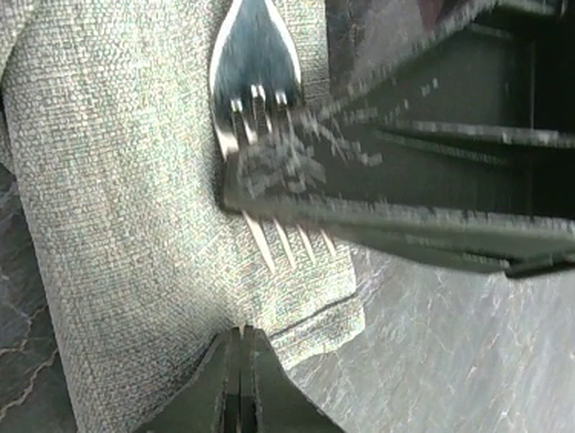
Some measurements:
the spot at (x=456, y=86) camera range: 15 cm.
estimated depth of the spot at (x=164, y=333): 13 cm.
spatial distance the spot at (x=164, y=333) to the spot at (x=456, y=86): 9 cm.
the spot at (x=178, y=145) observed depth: 13 cm.
